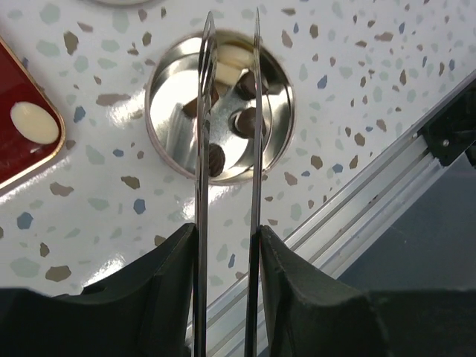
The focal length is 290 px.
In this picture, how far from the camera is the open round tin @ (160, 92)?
28.7 centimetres.
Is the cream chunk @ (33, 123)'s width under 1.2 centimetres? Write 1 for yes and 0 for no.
0
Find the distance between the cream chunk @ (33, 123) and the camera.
24.1 centimetres.
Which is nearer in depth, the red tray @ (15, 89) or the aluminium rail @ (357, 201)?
The red tray.
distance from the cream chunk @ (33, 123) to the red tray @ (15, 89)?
4.0 centimetres.
